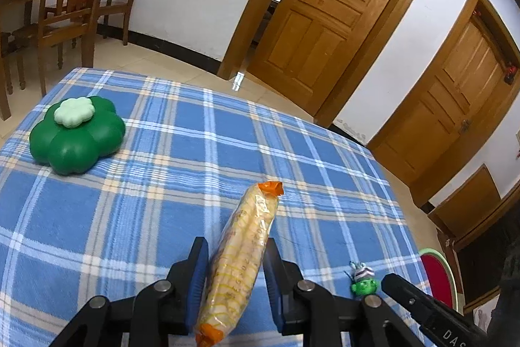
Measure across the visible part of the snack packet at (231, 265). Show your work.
Actual span: about 2.4 cm
Edge pixels: (212, 259), (257, 275)
Span in pixels = sqrt((257 - 212)^2 + (275 - 259)^2) = 48 px
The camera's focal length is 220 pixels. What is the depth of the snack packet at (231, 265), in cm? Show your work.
Distance = focal length * actual span / span in pixels = 220 * 2.4 / 48 = 11.0 cm
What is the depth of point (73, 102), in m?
0.147
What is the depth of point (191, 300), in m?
0.074
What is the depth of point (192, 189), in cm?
18.8
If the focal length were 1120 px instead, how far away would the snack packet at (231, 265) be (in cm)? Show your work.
Distance = focal length * actual span / span in pixels = 1120 * 2.4 / 48 = 56.0 cm
